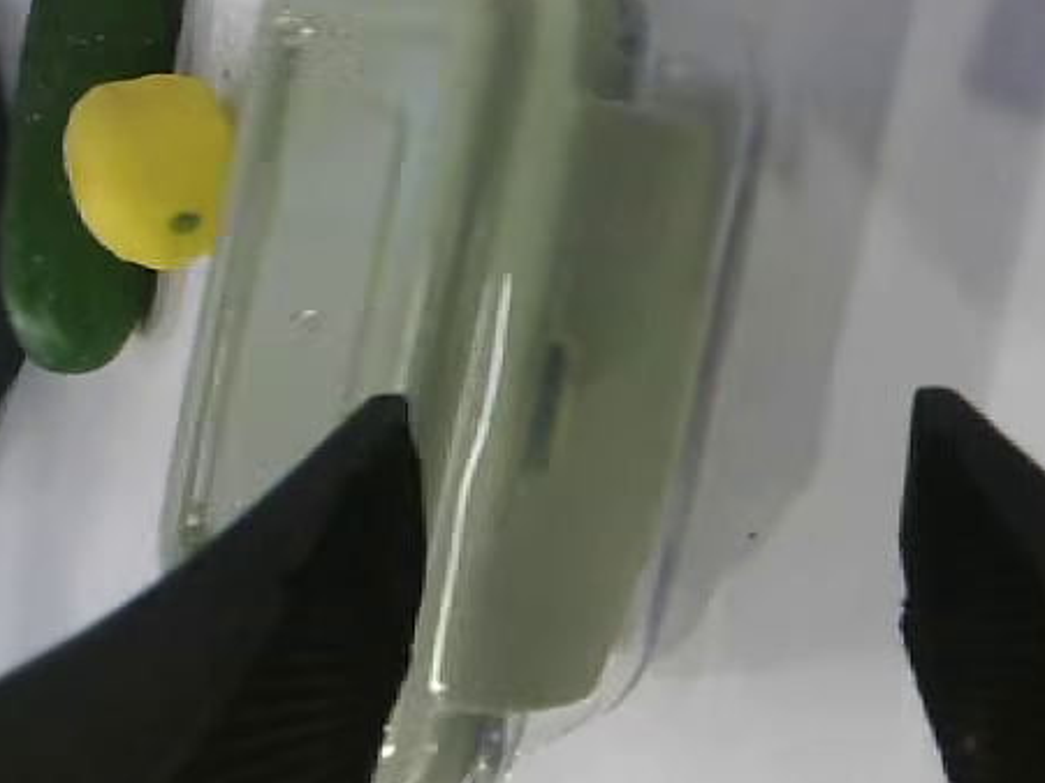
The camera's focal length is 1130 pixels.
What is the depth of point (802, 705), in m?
0.176
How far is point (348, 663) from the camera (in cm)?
9.6
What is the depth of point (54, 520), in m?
0.418
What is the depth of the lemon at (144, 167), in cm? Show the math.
True size ~ 5.3 cm
Edges: (124, 259), (165, 74)
Size in the image = sqrt((165 - 124)**2 + (259 - 74)**2) = 189 px
Distance from the camera = focal length * true size / size in the image = 1130 * 5.3 / 189 = 31.7 cm
